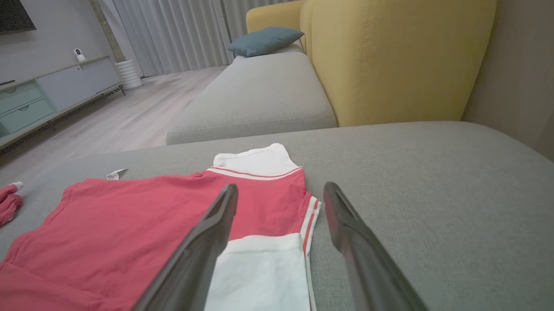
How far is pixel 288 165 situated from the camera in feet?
1.13

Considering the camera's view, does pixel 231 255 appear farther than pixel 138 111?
No

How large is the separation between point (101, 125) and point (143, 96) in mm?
788

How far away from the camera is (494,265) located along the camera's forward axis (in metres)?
0.20

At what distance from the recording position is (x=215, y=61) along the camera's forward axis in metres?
3.52

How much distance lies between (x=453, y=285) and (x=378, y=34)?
1.576 feet

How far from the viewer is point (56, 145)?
1.68m

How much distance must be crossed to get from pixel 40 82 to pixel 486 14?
290.5 centimetres

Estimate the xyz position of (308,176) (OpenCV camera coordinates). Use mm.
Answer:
(48, 6, 324)

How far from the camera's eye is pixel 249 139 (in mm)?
464

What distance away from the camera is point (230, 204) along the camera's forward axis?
9.6 cm

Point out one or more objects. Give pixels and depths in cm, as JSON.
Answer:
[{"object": "folded sleeve", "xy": [259, 272], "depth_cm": 20.8}]

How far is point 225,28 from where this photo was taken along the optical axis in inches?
127.03

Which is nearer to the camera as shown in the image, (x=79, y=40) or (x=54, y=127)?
(x=54, y=127)

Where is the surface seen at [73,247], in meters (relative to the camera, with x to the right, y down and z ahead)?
(-0.270, 0.100, 0.271)

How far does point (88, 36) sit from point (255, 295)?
12.681ft

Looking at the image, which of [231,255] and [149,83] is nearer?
[231,255]

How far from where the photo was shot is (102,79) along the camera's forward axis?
7.970ft
